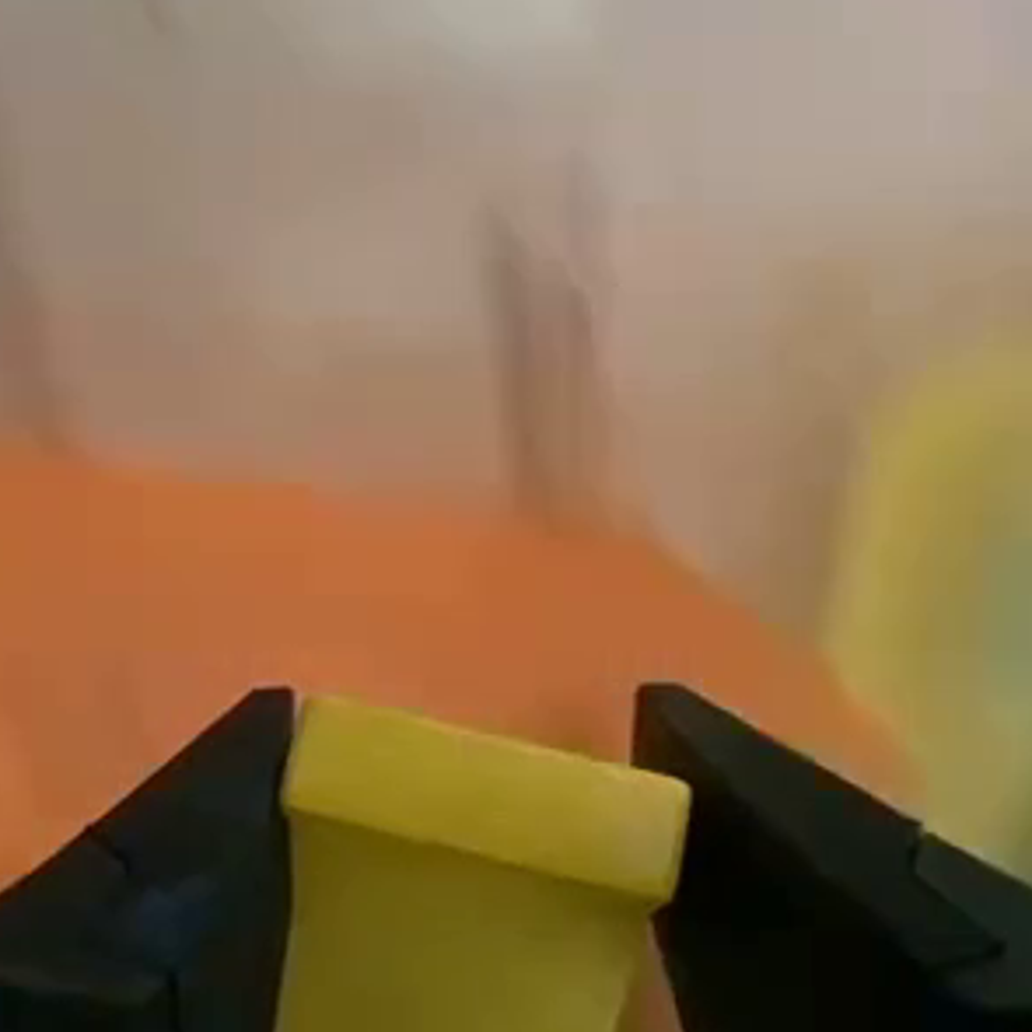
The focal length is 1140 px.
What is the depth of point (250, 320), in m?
0.193
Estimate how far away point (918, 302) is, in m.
0.214
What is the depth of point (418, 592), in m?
0.228
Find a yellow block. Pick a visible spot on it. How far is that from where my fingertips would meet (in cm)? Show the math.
Where the fingertips would meet: pixel (472, 745), depth ≈ 10.9 cm
Yellow block: pixel (481, 844), depth ≈ 7.8 cm
Ahead = object depth − fingertip depth = 7.8 − 10.9 = -3.1 cm
Right of the fingertips ≈ -0.2 cm
Down from the fingertips ≈ 0.2 cm
Distance = √(ahead² + right² + down²) = √((-3.1)² + (-0.2)² + 0.2²) = 3.1 cm
